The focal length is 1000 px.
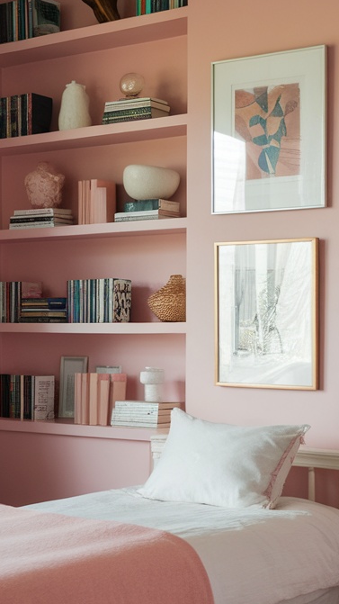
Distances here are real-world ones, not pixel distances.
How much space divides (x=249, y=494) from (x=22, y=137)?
2042mm

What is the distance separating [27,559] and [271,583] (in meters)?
0.76

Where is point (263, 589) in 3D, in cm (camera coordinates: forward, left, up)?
(268, -26, -79)

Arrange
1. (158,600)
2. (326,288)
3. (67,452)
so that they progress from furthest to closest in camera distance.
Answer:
(67,452) → (326,288) → (158,600)

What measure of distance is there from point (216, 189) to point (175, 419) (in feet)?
2.89

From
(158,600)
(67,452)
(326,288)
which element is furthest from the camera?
(67,452)

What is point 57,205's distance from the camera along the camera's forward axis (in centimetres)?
450

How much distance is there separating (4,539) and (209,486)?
886mm

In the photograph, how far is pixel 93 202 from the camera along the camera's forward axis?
168 inches

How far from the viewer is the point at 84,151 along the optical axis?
4528 millimetres

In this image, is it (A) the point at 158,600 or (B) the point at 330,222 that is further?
(B) the point at 330,222

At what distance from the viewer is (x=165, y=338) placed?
421 centimetres

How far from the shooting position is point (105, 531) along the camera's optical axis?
2.63 metres

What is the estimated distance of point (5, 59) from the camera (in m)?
4.67

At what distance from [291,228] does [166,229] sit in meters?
0.57

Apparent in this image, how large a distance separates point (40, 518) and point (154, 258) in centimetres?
166

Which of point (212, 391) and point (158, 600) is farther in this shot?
point (212, 391)

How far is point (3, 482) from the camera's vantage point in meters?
4.50

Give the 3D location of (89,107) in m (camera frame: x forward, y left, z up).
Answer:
(4.47, 0.34, 0.83)

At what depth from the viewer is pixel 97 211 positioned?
13.9ft

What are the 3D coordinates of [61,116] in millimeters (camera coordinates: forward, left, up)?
(4385, 452, 776)

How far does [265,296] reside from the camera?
3673mm

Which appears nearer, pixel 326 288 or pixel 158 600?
pixel 158 600
